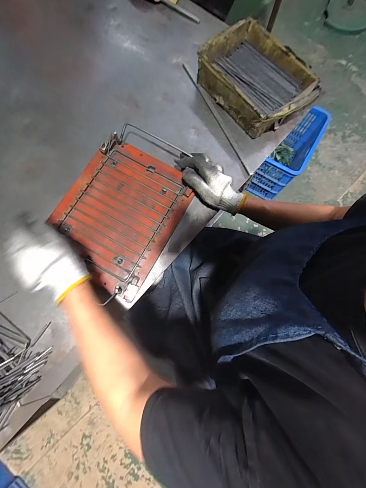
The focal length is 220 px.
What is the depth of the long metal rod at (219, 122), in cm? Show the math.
Opposite edges: (183, 61), (251, 174)
True size ~ 33.4 cm
Apparent size = sqrt((251 - 183)**2 + (174 - 61)**2) = 132 px
Depth = focal length * true size / apparent size = 220 * 33.4 / 132 = 55.7 cm
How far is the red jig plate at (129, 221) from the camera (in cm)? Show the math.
Opposite edges: (172, 166), (103, 286)
True size ~ 30.2 cm
Apparent size = sqrt((172 - 103)**2 + (286 - 166)**2) = 138 px
Depth = focal length * true size / apparent size = 220 * 30.2 / 138 = 48.1 cm
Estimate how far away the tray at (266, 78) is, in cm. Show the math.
Opposite edges: (217, 34), (294, 113)
True size ~ 26.8 cm
Apparent size = sqrt((294 - 217)**2 + (113 - 34)**2) = 110 px
Depth = focal length * true size / apparent size = 220 * 26.8 / 110 = 53.6 cm
